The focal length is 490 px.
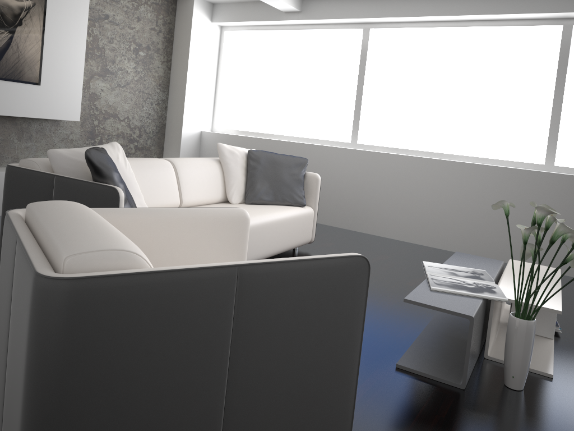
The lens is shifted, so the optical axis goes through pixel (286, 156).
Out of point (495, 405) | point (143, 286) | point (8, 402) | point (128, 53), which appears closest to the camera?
point (143, 286)

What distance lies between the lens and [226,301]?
1.21 meters

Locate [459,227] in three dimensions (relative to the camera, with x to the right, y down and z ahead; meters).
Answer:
(1.66, 0.68, 4.73)

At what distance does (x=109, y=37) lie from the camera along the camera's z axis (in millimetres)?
5371

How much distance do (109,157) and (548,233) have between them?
3.77 meters

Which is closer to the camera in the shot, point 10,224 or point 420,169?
point 10,224

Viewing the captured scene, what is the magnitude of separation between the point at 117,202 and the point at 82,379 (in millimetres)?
1310

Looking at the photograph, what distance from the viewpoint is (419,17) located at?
4982 millimetres

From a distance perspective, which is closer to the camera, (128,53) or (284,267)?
(284,267)

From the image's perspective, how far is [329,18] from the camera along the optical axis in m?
5.46

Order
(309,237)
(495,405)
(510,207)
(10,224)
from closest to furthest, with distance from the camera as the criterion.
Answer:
(10,224), (495,405), (309,237), (510,207)

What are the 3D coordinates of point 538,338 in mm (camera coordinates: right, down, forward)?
(1369, 993, 2688)

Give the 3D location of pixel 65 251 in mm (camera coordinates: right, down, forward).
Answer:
(-485, 207, 1080)

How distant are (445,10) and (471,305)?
3419 mm

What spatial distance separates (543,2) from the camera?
4377mm

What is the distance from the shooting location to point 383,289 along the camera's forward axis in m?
3.33

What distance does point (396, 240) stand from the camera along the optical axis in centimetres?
502

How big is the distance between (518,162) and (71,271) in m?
4.47

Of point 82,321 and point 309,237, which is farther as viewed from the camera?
point 309,237

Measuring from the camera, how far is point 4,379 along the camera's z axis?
1.31 m

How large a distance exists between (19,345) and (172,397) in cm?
36

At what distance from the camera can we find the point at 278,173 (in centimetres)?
412

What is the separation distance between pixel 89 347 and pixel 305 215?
3.03 meters
